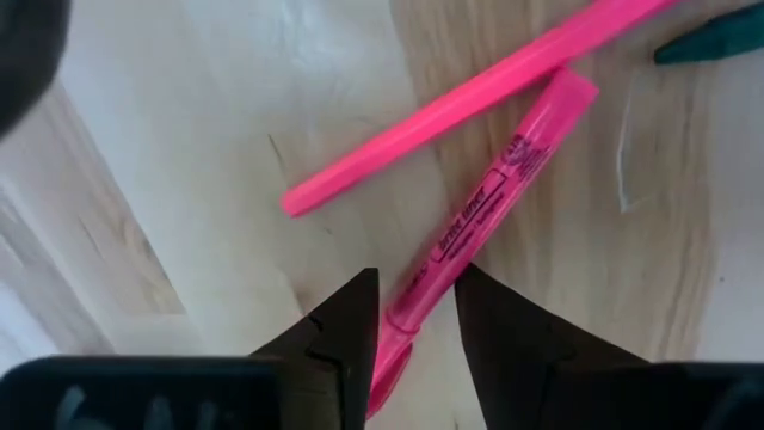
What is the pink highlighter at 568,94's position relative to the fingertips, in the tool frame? 26 mm to the right, 52 mm up, 17 mm back
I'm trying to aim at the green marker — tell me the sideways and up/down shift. 50 mm to the right, 62 mm up
